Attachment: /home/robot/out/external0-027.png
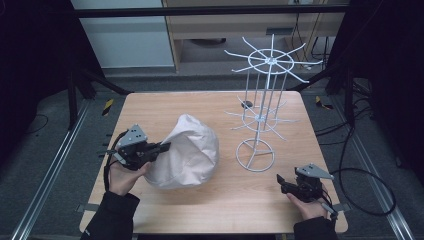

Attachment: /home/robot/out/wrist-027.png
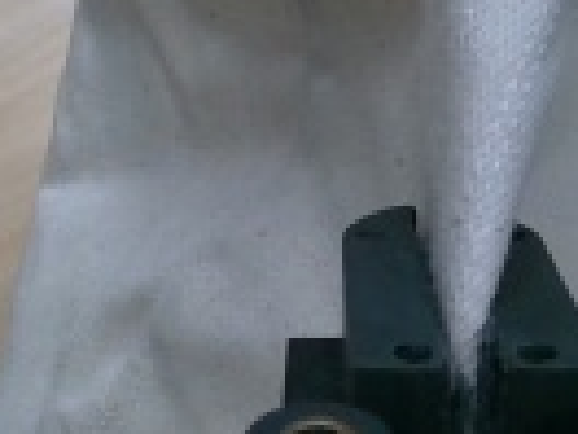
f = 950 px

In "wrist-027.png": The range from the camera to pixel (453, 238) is 9 centimetres.
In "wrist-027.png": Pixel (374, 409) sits 8 centimetres from the camera.
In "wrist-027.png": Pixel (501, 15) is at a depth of 10 centimetres.
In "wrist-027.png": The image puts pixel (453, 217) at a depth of 9 centimetres.
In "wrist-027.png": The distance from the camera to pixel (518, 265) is 10 centimetres.
